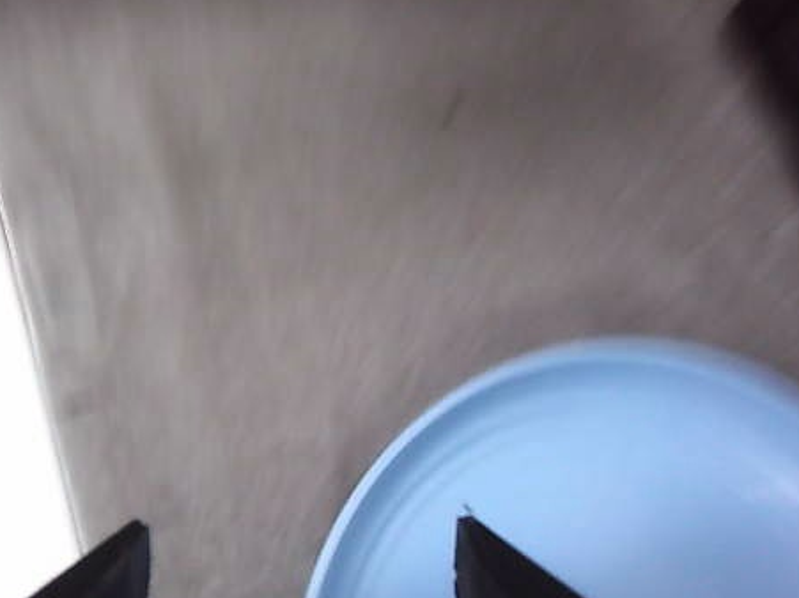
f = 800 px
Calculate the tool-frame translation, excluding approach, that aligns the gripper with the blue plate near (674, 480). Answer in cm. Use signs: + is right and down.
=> (11.4, 5.4)
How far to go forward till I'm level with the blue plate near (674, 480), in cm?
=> 11.2
